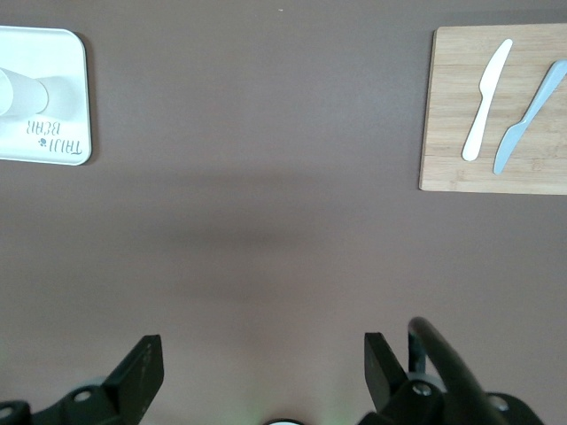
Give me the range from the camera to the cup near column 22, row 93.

52.5cm.

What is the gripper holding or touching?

The gripper isn't holding or touching anything.

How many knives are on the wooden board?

There are two knives on the wooden board.

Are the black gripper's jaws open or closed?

The jaws are open.

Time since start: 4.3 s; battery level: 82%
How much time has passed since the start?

4.3 s have passed since the start.

